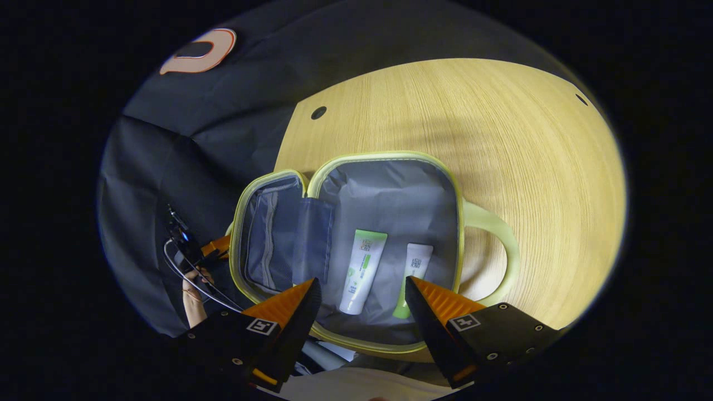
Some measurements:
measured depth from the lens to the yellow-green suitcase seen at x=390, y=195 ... 10.7 inches
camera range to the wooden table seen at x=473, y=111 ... 9.8 inches
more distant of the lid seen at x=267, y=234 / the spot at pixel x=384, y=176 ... The lid seen at x=267, y=234
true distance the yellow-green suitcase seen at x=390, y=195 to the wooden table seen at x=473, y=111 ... 10.3 inches
